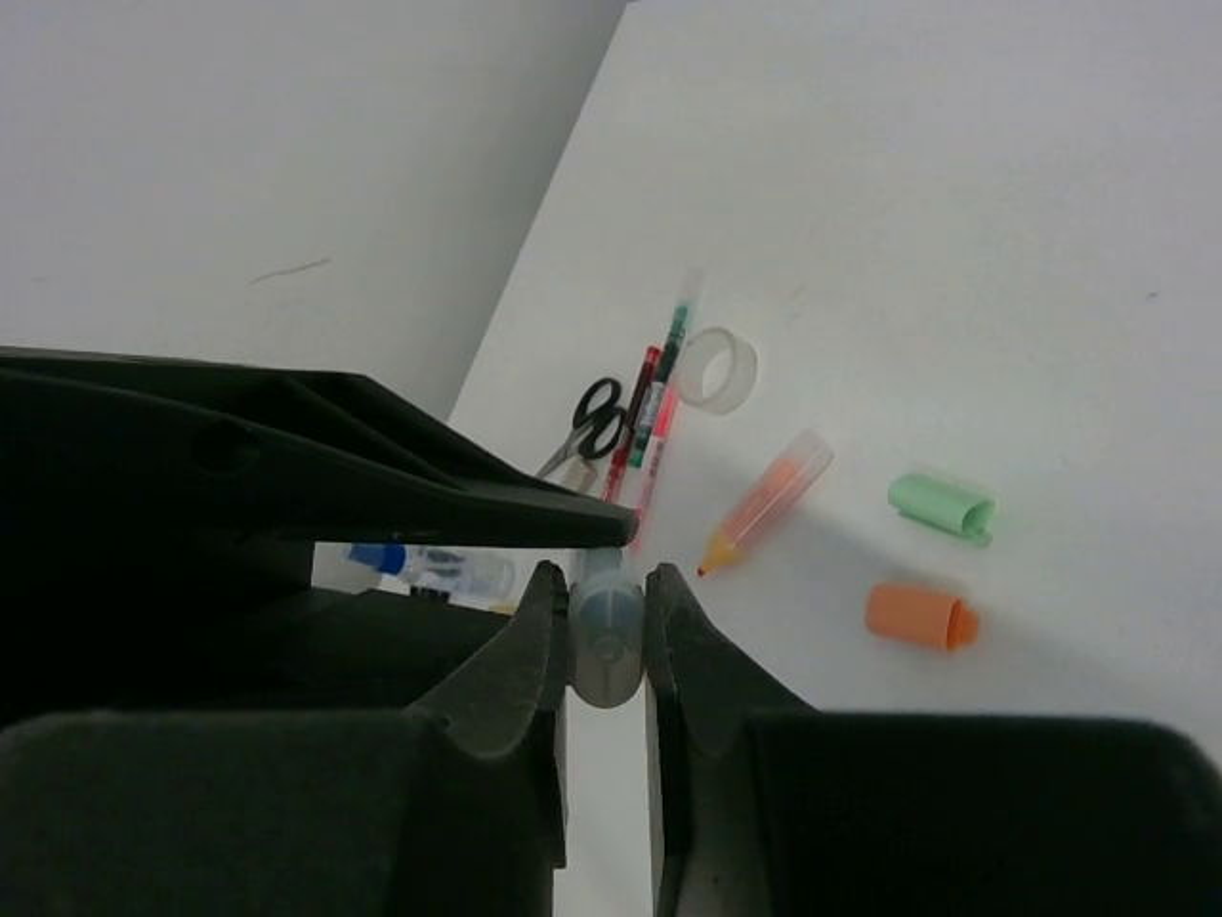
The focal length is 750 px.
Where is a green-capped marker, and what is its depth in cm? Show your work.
Position in the image: (923, 497)
Edges: (892, 485), (988, 523)
Apparent span = √((988 − 892)² + (523 − 485)²) = 103 px
Actual span ≈ 4.4 cm
Distance = focal length × actual span ÷ apparent span = 750 × 4.4 ÷ 103 = 32.0 cm
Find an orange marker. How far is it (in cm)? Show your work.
Position in the image: (804, 459)
Edges: (698, 574), (821, 441)
Apparent span = √((821 − 698)² + (574 − 441)²) = 181 px
Actual span ≈ 10.2 cm
Distance = focal length × actual span ÷ apparent span = 750 × 10.2 ÷ 181 = 42.3 cm
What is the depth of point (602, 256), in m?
0.60
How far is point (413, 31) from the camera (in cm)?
67.0
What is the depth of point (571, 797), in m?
0.47
